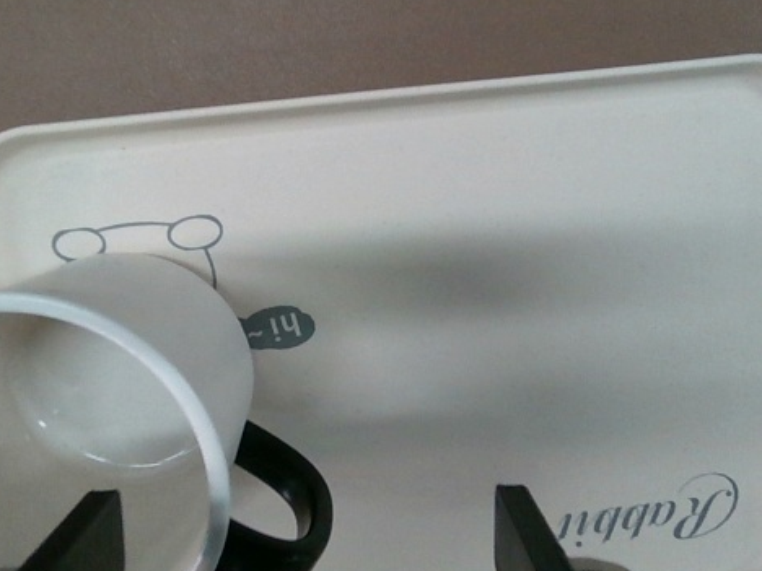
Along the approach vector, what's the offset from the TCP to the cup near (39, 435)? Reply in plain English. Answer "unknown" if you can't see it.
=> 58 mm along the approach axis.
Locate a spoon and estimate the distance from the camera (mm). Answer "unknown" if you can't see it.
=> unknown
